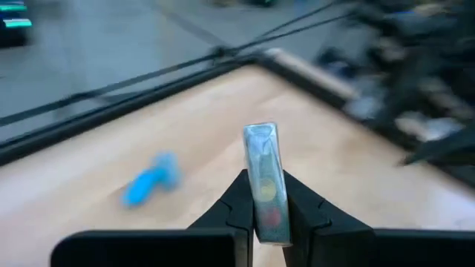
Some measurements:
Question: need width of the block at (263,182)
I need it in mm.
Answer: 11

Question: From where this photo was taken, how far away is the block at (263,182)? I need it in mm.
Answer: 79

